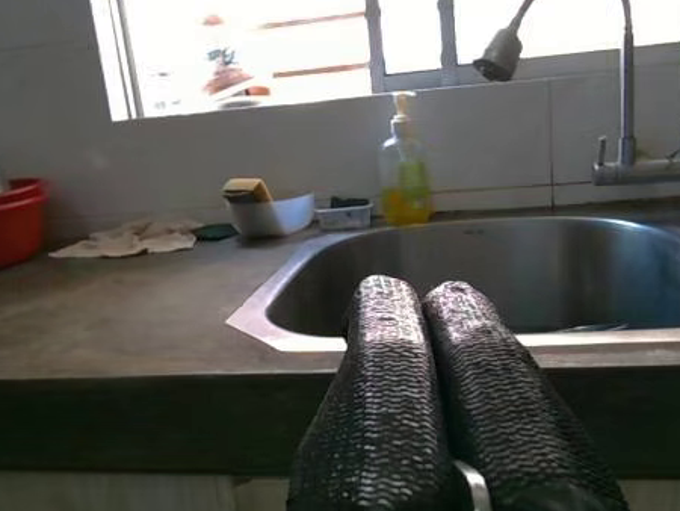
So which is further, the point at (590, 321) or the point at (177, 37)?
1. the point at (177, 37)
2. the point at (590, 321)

1

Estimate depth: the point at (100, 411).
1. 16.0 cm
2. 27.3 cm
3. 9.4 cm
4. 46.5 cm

4

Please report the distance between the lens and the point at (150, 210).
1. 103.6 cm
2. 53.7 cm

1

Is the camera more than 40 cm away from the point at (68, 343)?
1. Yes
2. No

1

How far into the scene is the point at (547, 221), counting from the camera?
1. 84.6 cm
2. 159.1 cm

1

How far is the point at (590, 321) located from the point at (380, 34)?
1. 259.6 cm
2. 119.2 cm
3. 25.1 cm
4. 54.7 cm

4

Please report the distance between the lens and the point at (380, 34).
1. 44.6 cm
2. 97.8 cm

2

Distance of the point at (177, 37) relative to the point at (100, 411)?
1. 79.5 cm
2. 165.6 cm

1

